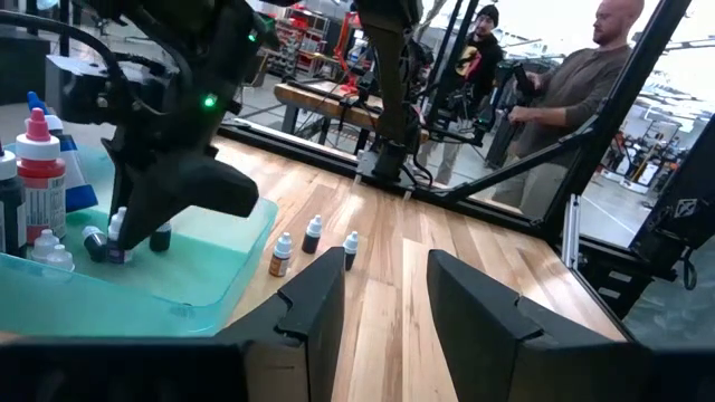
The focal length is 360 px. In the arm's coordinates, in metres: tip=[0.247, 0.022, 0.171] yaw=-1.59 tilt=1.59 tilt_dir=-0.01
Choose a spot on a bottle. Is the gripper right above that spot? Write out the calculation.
Bottle: pixel (282, 251)
Where the gripper would land: below the picture
Gap right in the picture ≈ -0.056 m
Gap up in the picture ≈ 0.239 m
Picture right, in the arm's axes = (cos(yaw), sin(yaw)) = (cos(-1.59), sin(-1.59)) = (-0.019, -1.000)
Picture up, in the arm's axes = (-sin(yaw), cos(yaw)) = (1.000, -0.019)
Move = gap right × picture right + gap up × picture up = -0.056 × (-0.019, -1.000) + 0.239 × (1.000, -0.019) = (0.240, 0.051) m
New position = tip + move = (0.247, 0.022) + (0.240, 0.051) = (0.487, 0.073) m
Distance to move = √(0.240² + 0.051²) = 0.245 m
Lined up (within 0.02 m)? 0.245 ≥ 0.02, so no
